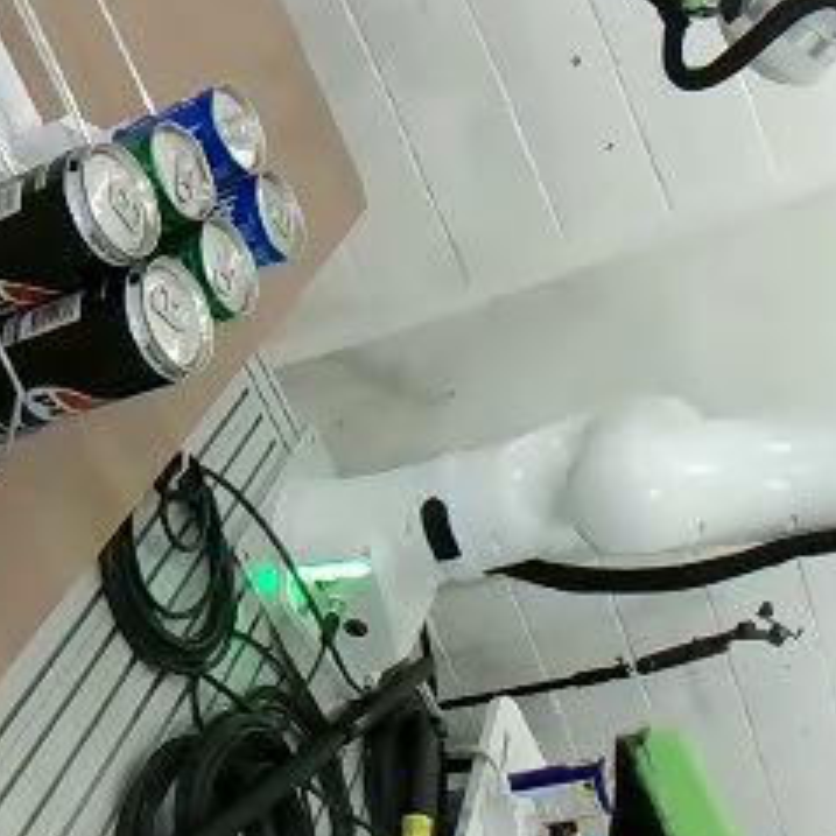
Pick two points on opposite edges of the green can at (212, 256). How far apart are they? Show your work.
Actual size ~ 5.0 cm
Endpoints: (190, 228), (251, 305)
Apparent size = sqrt((251 - 190)**2 + (305 - 228)**2) = 98 px
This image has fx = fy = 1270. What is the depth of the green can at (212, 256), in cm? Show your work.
Depth = focal length * actual size / apparent size = 1270 * 5.0 / 98 = 64.8 cm
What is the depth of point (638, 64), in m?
1.986
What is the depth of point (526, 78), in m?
2.056
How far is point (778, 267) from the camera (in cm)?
201.3
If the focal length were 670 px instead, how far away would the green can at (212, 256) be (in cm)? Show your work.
Depth = focal length * actual size / apparent size = 670 * 5.0 / 98 = 34.2 cm
